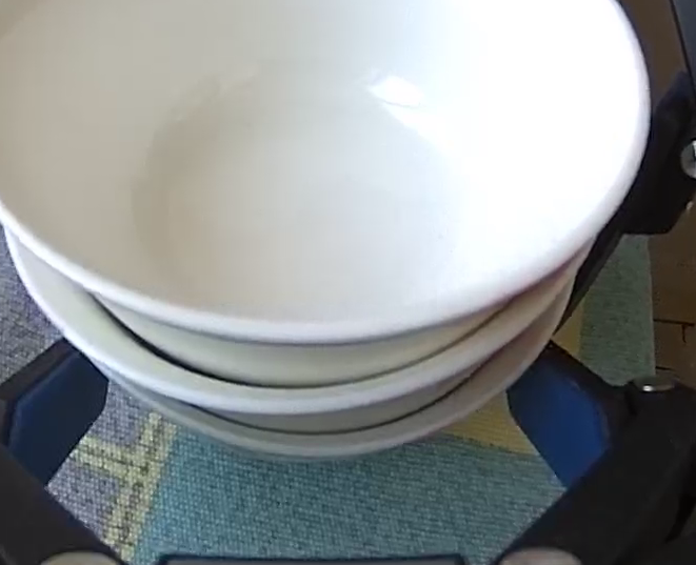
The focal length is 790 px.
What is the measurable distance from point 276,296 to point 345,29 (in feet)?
0.20

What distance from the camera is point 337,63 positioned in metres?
0.16

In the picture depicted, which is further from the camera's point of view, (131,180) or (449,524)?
(449,524)

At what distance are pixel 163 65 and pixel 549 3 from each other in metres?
0.08

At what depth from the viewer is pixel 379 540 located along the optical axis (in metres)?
0.17

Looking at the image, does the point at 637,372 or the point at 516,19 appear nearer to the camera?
the point at 516,19

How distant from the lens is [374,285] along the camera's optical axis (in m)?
0.14

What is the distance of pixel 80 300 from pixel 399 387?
0.05 m

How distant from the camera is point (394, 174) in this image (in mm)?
154

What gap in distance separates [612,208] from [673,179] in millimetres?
57

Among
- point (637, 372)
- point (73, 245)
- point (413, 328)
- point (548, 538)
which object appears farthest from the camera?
point (637, 372)

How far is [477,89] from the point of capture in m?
0.15

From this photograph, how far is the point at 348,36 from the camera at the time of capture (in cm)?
15.9

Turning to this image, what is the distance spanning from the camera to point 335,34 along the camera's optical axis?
6.29 inches

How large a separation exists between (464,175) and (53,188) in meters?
0.08

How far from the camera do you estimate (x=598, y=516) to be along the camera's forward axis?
72 mm

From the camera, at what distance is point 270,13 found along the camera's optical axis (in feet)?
0.51

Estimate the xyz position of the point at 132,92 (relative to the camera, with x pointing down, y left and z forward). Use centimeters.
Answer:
(-3.6, 4.2, 14.5)

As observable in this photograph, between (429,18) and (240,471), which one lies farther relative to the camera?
(240,471)

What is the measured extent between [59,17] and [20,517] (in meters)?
0.10

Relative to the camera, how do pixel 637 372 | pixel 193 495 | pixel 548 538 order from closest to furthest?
1. pixel 548 538
2. pixel 193 495
3. pixel 637 372

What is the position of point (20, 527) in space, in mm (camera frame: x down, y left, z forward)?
(25, 31, 69)

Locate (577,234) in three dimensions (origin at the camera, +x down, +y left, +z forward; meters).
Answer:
(-0.006, -0.029, 0.096)
